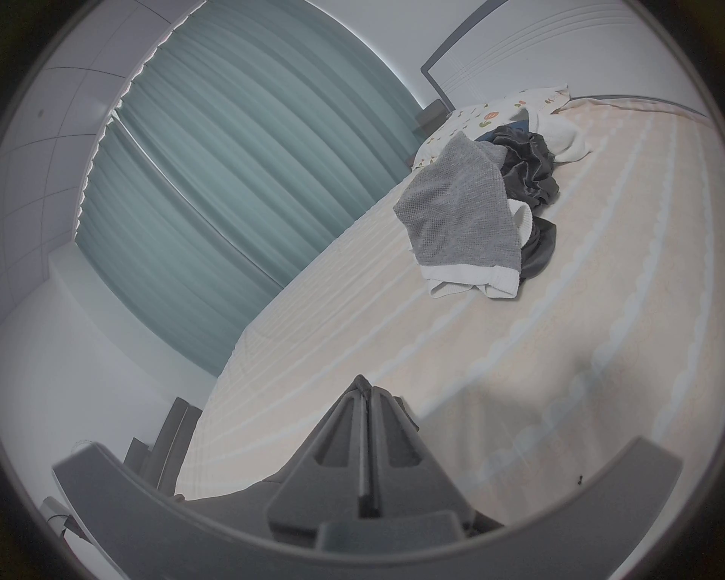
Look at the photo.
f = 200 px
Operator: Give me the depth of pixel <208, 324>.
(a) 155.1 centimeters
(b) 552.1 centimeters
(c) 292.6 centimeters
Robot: a
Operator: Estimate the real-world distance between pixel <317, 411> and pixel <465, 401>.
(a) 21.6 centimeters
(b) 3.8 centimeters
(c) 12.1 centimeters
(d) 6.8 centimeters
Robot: a
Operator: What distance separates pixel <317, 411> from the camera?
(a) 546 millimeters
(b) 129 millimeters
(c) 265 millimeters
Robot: c
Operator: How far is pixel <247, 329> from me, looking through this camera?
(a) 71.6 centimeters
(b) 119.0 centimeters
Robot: b
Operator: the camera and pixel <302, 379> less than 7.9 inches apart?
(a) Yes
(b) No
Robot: b
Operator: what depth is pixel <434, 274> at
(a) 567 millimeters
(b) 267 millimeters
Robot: b
